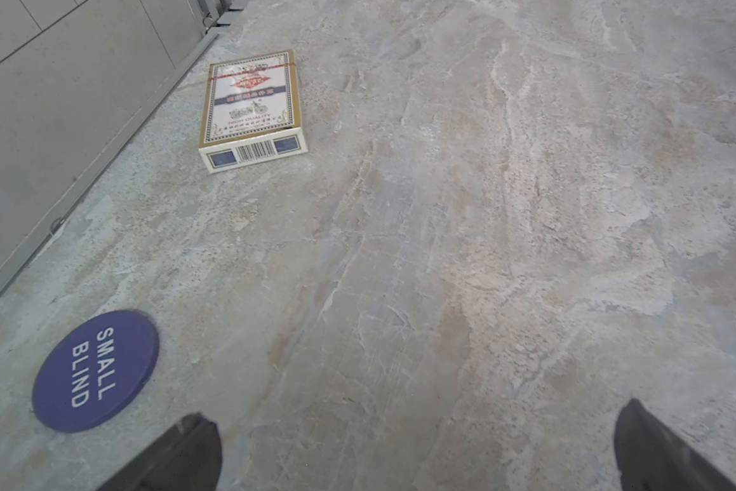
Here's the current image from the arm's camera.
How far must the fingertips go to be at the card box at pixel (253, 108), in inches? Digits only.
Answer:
8.5
